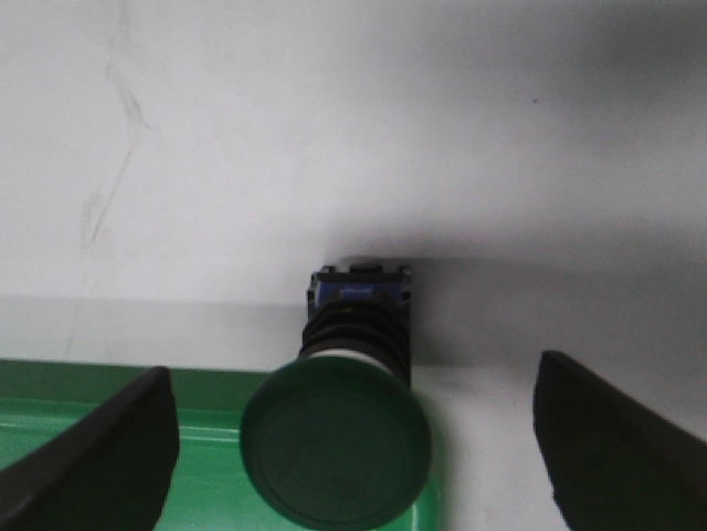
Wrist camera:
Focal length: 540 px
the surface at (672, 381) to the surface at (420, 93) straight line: 121 mm
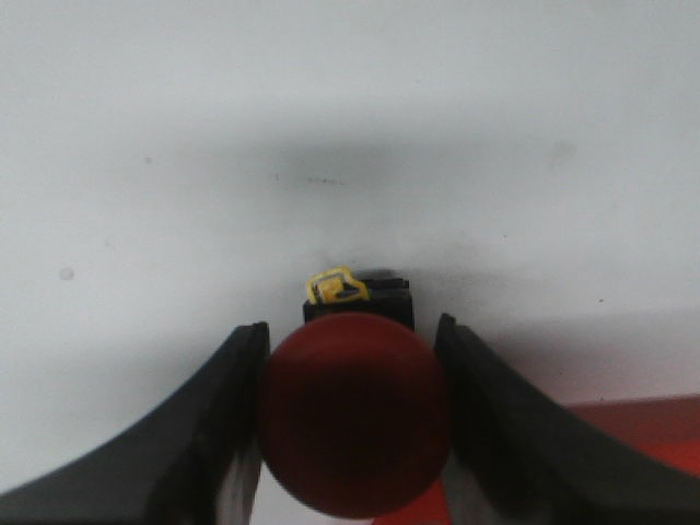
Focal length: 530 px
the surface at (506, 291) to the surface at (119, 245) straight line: 130 mm
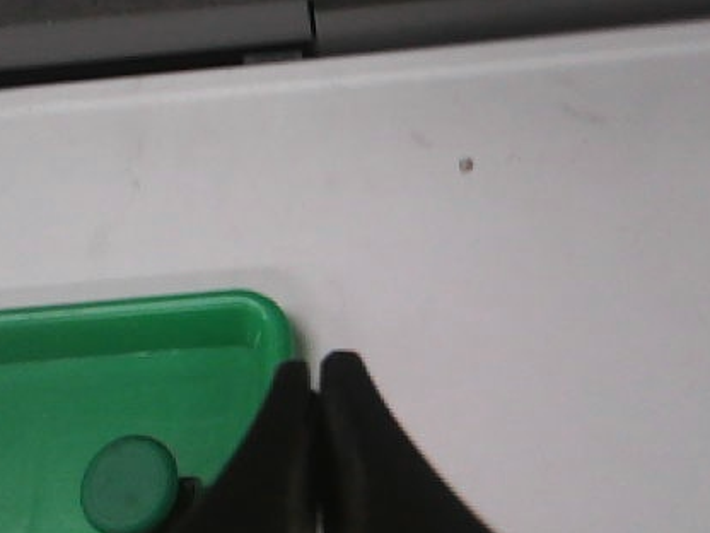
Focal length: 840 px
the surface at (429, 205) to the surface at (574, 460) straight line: 155 mm
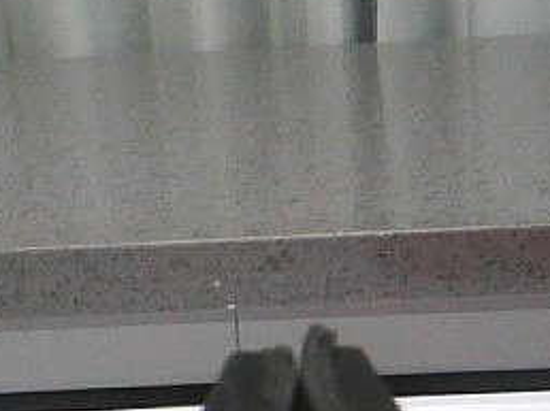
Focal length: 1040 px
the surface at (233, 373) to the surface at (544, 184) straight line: 518 mm
